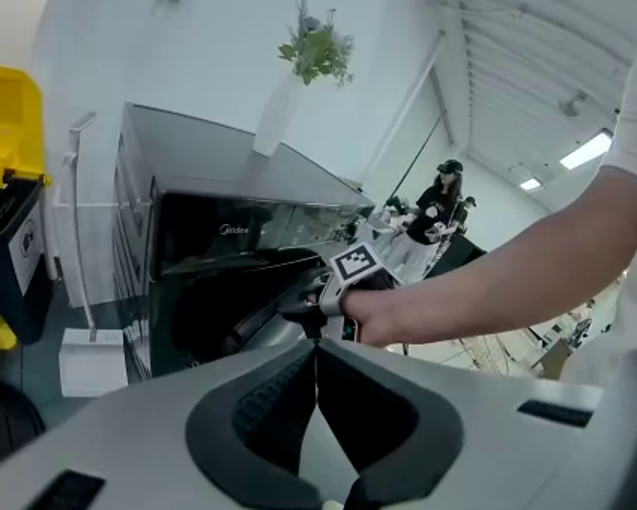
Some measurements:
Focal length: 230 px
[request] For this photo, is the spot at x=141, y=279 or the spot at x=416, y=178 closer to the camera?
(A) the spot at x=416, y=178
(B) the spot at x=141, y=279
[reply] B
[request] I want to know how far the spot at x=483, y=81 is from the camera.
(A) 97.6cm
(B) 199.4cm
[reply] B
[request] does the spot at x=140, y=54 sit closer to the lens than the spot at x=501, y=182 does
(A) No
(B) Yes
[reply] B
[request] how far away is the spot at x=389, y=316 from the camera in this shot
(A) 12.5cm
(B) 18.3cm
(C) 26.8cm
[reply] C
[request] How much distance separates the camera from the spot at x=128, y=181?
(A) 32.7cm
(B) 54.4cm
(C) 90.6cm
[reply] A
